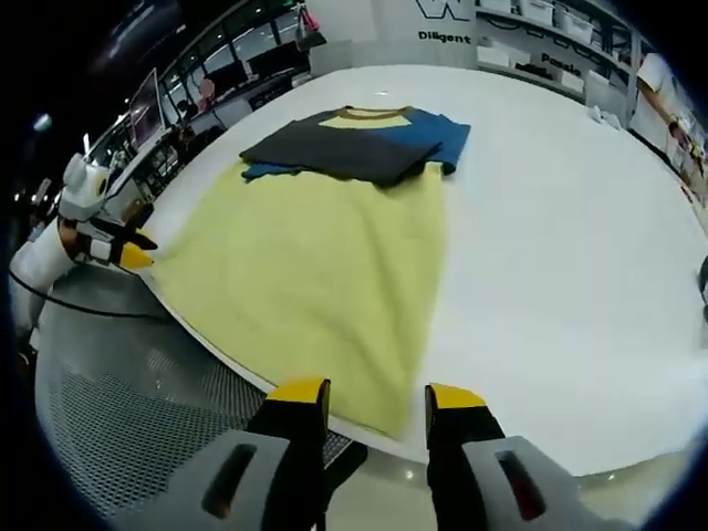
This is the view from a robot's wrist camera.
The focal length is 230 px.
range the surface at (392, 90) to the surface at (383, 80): 0.169 metres.
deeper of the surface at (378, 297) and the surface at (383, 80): The surface at (383, 80).
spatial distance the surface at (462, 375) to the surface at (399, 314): 0.054 metres.
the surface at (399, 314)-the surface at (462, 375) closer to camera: The surface at (462, 375).
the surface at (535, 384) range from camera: 0.105 metres.
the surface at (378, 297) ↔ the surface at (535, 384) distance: 0.120 metres.
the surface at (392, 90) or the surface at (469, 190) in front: The surface at (469, 190).
